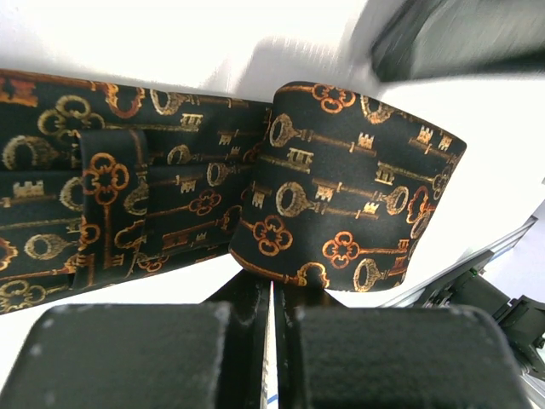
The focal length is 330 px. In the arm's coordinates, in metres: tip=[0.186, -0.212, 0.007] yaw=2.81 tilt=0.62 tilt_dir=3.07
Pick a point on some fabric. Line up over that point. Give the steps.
Fabric: pixel (128, 182)
Spot straight below the gripper: (271, 244)
Offset right in the image ≈ -0.049 m
Offset up in the image ≈ 0.067 m
Image right, in the arm's axes = (cos(yaw), sin(yaw)) = (cos(2.81), sin(2.81)) = (-0.946, 0.326)
Image up, in the arm's axes = (-sin(yaw), cos(yaw)) = (-0.326, -0.946)
Move = offset right * image right + offset up * image up = -0.049 * (-0.946, 0.326) + 0.067 * (-0.326, -0.946) = (0.025, -0.079) m
Goal = tip + move = (0.186, -0.212) + (0.025, -0.079) = (0.211, -0.291) m
Length of the move = sqrt(0.025^2 + (-0.079)^2) = 0.083 m
Lined up already (within 0.02 m)? 0.083 >= 0.02, so no
